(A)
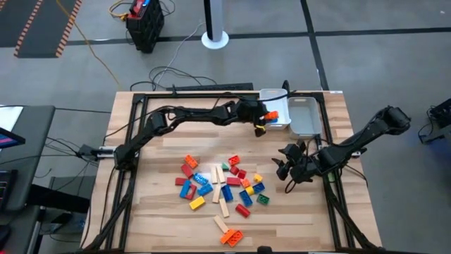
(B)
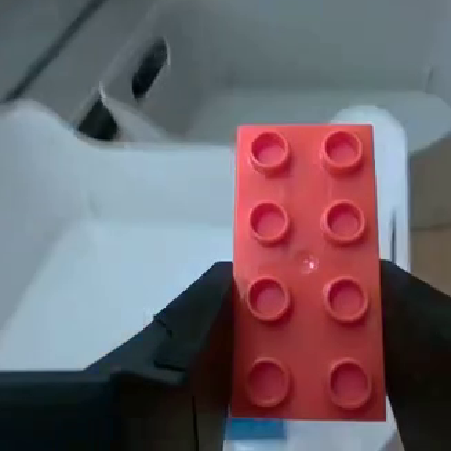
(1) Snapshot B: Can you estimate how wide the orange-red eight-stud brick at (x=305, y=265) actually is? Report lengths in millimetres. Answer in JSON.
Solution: {"answer_mm": 30}
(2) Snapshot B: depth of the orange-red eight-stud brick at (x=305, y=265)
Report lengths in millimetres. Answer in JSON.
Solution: {"answer_mm": 94}
